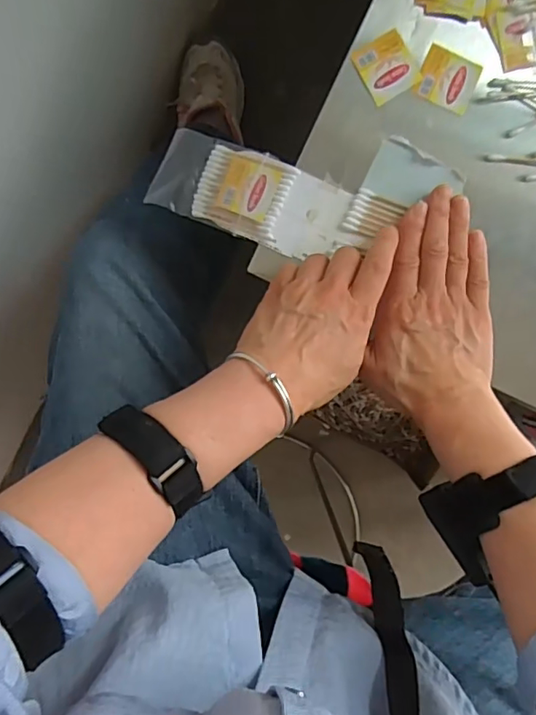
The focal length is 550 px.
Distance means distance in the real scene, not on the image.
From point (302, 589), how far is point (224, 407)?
0.179 m

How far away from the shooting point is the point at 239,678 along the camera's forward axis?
331 millimetres

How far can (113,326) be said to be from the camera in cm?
44.2

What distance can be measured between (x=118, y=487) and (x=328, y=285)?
18.9 centimetres

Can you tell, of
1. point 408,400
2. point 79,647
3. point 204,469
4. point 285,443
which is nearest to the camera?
point 204,469

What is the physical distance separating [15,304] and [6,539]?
0.571m

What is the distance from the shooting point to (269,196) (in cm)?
41.1

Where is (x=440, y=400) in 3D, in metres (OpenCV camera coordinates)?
(0.120, 0.030, 0.380)

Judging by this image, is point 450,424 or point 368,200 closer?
point 450,424

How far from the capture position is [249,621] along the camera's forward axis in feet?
1.132

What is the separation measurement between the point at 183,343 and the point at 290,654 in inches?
9.88

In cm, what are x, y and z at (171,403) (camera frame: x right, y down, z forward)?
(-5.7, 2.7, 32.0)

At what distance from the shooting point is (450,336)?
394mm

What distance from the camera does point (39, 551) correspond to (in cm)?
25.3

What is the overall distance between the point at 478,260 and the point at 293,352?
16.6cm

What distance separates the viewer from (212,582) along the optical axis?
1.188ft

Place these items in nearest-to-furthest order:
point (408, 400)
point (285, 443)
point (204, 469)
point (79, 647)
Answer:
point (204, 469), point (79, 647), point (408, 400), point (285, 443)

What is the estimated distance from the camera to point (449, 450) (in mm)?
364

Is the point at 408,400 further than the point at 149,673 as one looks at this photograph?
Yes

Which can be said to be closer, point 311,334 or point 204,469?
point 204,469

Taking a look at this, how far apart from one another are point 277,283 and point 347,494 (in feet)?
1.951

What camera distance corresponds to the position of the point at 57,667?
0.340m

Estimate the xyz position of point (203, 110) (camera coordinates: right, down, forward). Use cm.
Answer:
(-8.8, -33.6, 74.1)
